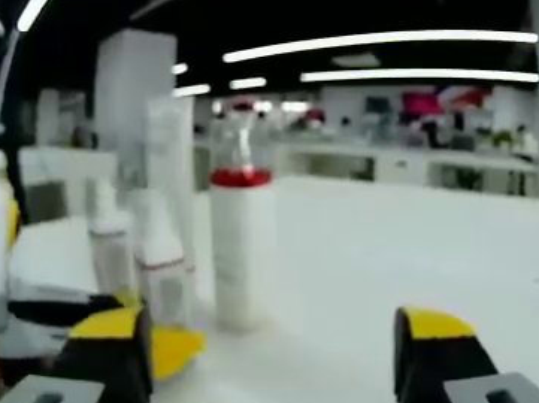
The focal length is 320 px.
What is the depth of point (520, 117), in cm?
367.2
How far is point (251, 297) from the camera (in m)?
0.233
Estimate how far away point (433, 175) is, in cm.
221.5
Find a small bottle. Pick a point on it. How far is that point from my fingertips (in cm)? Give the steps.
Where the fingertips would meet: at (302, 302), depth ~ 12.8 cm
Small bottle: at (241, 181), depth ~ 21.9 cm
Forward = object depth - fingertip depth = 21.9 - 12.8 = 9.1 cm
Right of the fingertips ~ -3.5 cm
Down from the fingertips ~ -5.0 cm
Distance = sqrt(forward**2 + right**2 + down**2) = sqrt(9.1**2 + (-3.5)**2 + (-5.0)**2) = 11.0 cm
